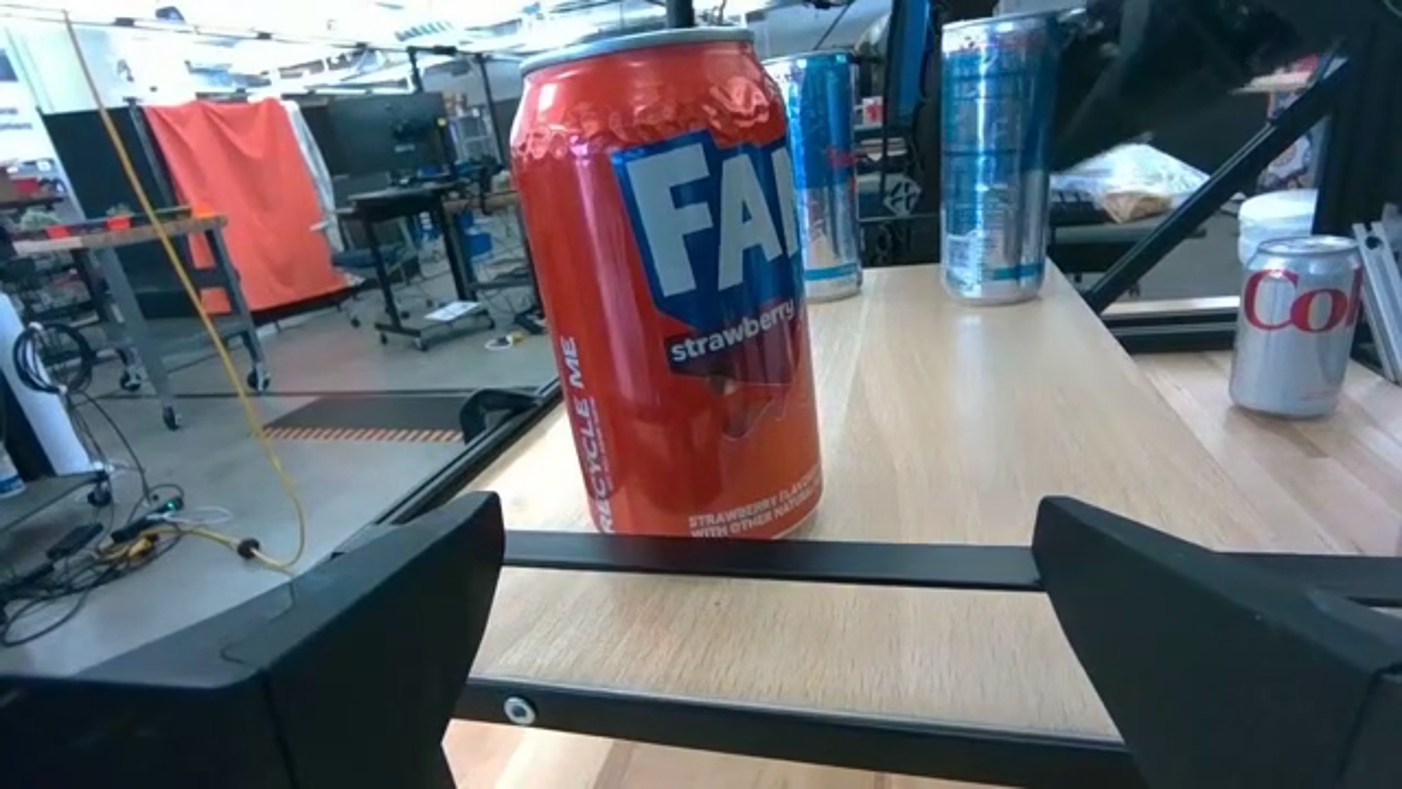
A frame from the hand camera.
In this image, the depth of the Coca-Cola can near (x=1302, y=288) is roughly 0.488 metres.
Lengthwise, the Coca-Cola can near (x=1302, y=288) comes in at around 0.128 metres.
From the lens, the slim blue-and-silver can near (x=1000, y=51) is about 0.337 metres away.
